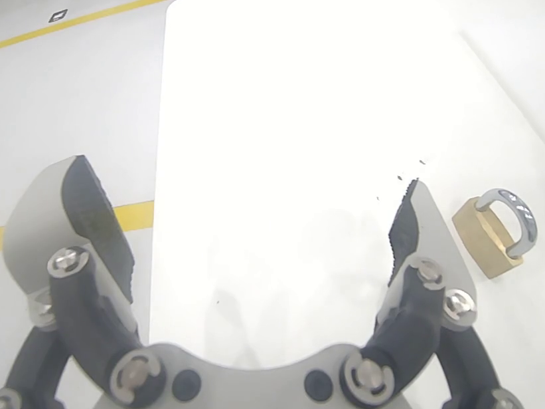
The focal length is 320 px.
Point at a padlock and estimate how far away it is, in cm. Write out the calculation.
Location: (487, 241)
Edge pixels: (480, 196), (518, 265)
Apparent size = √((518 − 480)² + (265 − 196)²) = 79 px
Actual size ≈ 4.4 cm
Distance from the camera = focal length × actual size ÷ apparent size = 320 × 4.4 ÷ 79 = 17.8 cm
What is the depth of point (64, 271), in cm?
7.8
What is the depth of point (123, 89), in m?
1.45
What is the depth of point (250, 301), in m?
0.22
